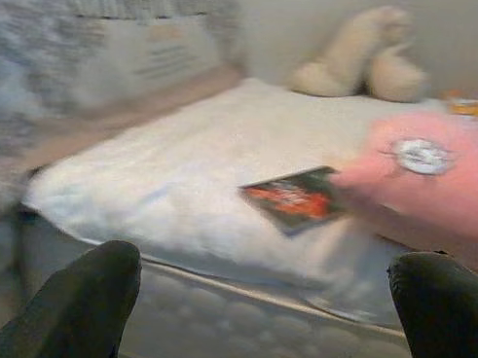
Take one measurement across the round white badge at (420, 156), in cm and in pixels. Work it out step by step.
True size ≈ 6.4 cm
Edges: (394, 156), (448, 156)
Apparent size = 448 - 394 = 54 px
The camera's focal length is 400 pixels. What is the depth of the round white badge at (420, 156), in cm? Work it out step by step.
Distance = focal length * true size / apparent size = 400 * 6.4 / 54 = 47.4 cm
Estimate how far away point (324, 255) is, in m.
0.54
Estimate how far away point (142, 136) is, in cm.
91.0
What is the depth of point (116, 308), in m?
0.09
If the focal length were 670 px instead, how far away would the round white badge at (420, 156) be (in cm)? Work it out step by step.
Distance = focal length * true size / apparent size = 670 * 6.4 / 54 = 79.4 cm
